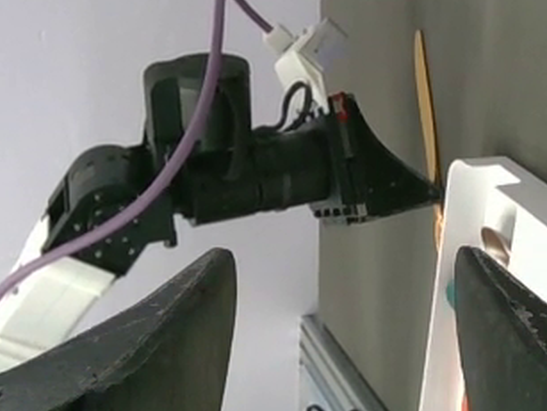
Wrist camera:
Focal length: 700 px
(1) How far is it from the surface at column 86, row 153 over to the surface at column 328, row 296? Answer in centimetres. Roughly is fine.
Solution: 46 centimetres
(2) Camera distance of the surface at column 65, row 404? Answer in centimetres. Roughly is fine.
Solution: 7 centimetres
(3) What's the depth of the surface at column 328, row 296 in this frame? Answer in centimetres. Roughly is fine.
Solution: 90 centimetres
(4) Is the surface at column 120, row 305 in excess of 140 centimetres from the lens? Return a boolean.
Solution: false
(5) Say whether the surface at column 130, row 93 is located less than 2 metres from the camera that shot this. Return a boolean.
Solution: true
